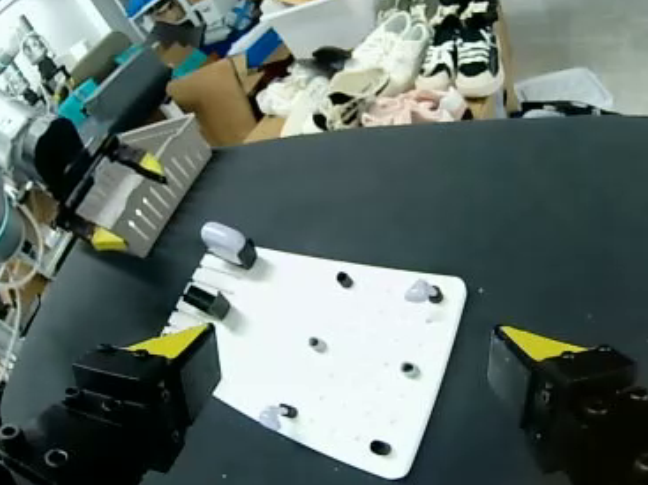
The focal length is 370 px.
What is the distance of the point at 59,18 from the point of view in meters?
3.138

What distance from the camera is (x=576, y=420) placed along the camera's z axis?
0.056 metres

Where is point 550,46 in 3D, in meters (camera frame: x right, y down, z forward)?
(1.170, -0.994, 1.475)

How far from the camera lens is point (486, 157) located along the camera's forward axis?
335 millimetres

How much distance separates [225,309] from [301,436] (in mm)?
149

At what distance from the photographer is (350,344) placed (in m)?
0.285

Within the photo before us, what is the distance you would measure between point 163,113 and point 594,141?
1.611m

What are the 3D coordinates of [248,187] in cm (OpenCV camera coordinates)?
(-10.3, -7.2, 49.3)

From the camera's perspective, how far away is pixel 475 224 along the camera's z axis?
0.985ft

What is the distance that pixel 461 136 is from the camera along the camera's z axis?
1.199ft

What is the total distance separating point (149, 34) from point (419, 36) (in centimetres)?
439.2

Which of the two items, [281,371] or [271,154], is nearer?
[281,371]

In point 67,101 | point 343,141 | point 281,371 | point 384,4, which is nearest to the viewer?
point 281,371

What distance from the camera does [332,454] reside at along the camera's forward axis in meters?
0.239

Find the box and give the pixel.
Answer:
(147, 184)

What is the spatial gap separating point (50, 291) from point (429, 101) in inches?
36.10

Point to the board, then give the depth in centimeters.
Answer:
(329, 369), 28.1 centimeters

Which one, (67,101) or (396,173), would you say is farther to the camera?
(67,101)

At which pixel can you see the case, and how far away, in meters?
[225, 240], 0.355 meters

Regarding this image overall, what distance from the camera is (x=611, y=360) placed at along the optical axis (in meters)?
0.065
